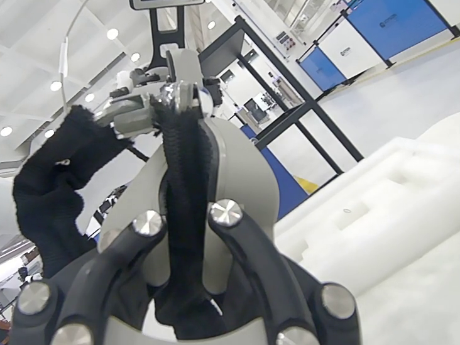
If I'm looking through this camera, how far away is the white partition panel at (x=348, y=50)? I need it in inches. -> 162.8 inches
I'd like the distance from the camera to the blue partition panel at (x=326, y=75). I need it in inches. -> 188.5 inches
